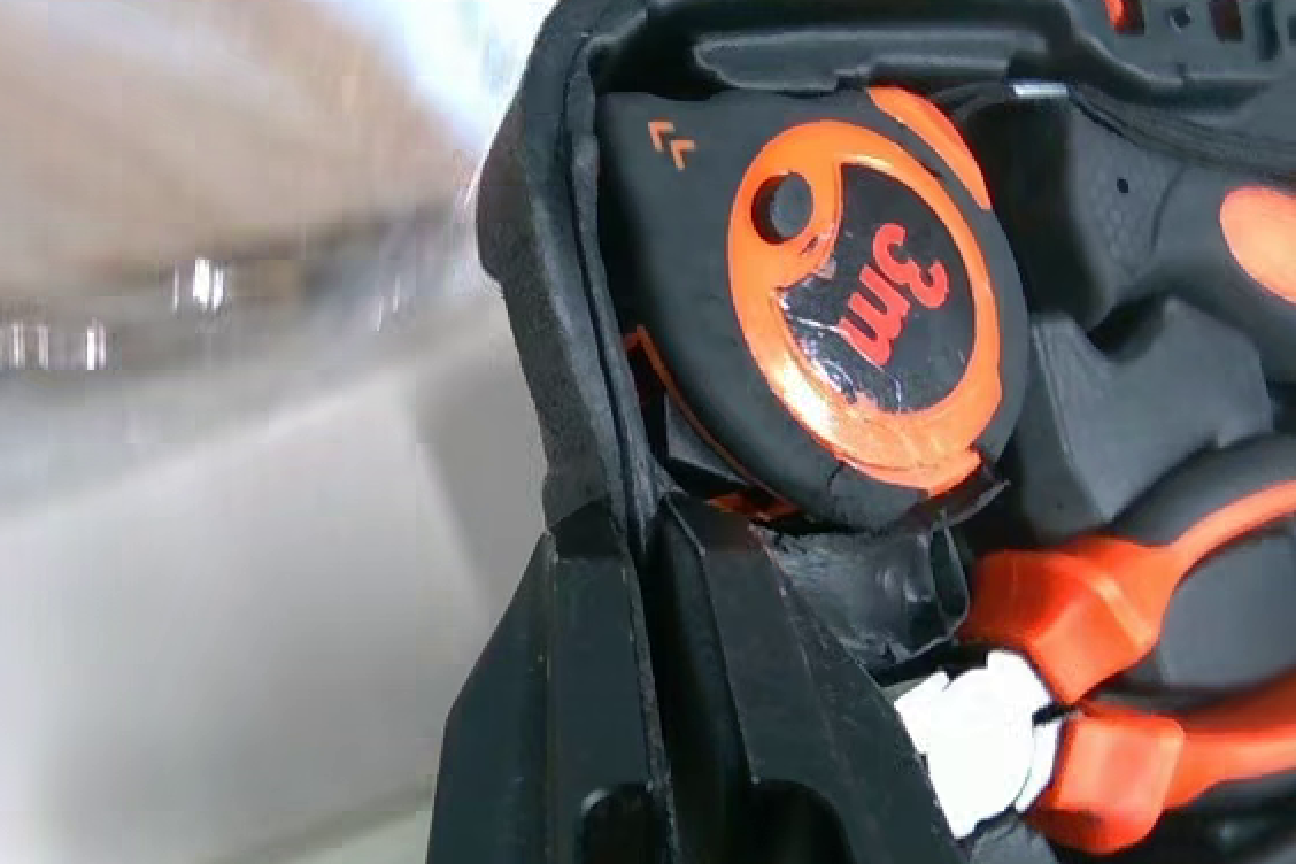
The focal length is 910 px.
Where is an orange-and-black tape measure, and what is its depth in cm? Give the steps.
Position in the image: (816, 272)
Edge pixels: (810, 101), (820, 517)
Apparent size = sqrt((820 - 810)^2 + (517 - 101)^2) = 416 px
Physical size: about 5.0 cm
Depth = focal length * physical size / apparent size = 910 * 5.0 / 416 = 10.9 cm
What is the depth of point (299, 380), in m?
0.180
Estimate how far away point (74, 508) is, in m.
0.174
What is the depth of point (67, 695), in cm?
15.4
